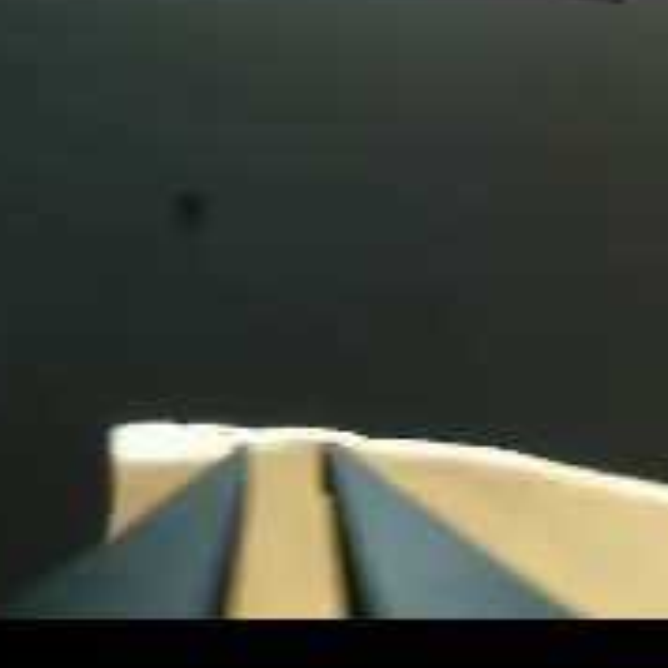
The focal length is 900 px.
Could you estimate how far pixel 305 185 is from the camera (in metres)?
0.44

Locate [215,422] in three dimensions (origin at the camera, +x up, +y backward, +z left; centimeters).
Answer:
(-3.8, -38.9, 5.1)

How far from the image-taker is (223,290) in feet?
1.36

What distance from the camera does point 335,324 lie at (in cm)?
41.9

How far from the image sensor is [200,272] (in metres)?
0.42

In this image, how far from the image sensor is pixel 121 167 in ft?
1.43

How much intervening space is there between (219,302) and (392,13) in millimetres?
209

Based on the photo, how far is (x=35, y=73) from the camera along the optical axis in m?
0.45

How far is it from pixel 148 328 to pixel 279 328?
5.9 cm

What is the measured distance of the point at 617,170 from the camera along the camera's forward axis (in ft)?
1.63

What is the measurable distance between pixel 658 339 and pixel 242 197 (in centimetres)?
21.4

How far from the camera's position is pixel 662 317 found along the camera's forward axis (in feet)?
1.48

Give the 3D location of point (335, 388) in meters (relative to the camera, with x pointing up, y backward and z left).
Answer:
(-0.024, -0.407, -0.001)

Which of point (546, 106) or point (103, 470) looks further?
point (546, 106)

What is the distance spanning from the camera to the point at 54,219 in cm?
41.6

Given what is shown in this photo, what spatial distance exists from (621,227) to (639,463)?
128 mm

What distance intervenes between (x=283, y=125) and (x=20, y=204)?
0.14 meters

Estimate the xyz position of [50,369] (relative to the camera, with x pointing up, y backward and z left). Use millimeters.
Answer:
(-15, -384, 122)

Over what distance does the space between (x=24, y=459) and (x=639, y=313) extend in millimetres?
297
